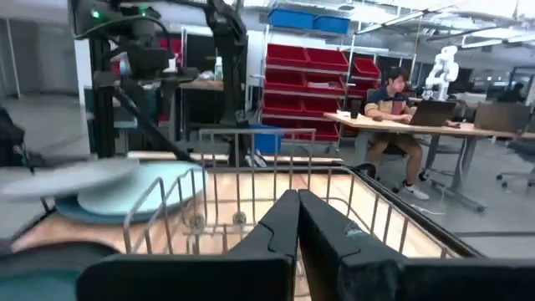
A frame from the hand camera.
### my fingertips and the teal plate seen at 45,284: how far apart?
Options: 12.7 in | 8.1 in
12.7 in

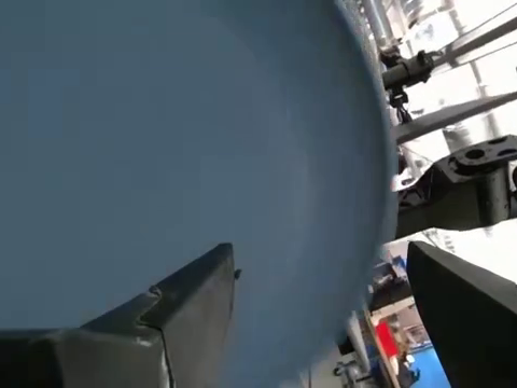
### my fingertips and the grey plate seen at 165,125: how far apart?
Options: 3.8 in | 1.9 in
3.8 in

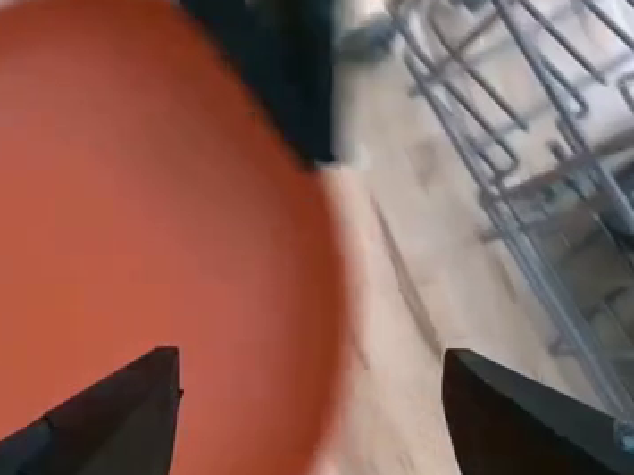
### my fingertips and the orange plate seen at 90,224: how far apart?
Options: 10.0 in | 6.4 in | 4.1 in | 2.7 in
6.4 in

